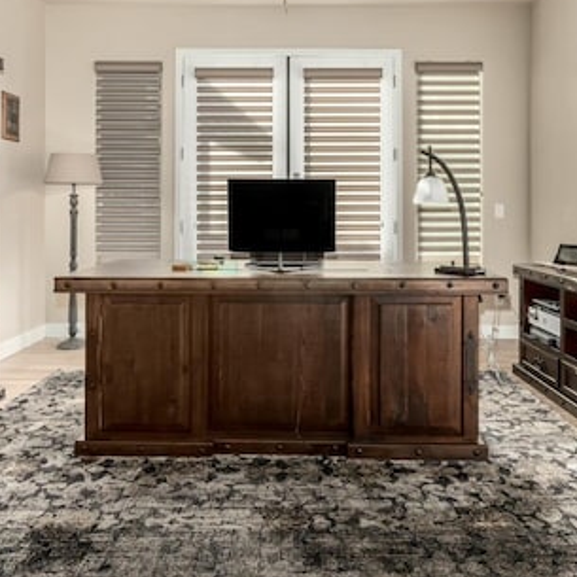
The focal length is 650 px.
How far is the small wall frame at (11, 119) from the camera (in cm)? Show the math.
Opposite edges: (10, 92), (10, 141)
Actual size: about 39.0 cm
Size in the image = 141 - 92 = 49 px
Distance = focal length * actual size / size in the image = 650 * 39.0 / 49 = 517.3 cm
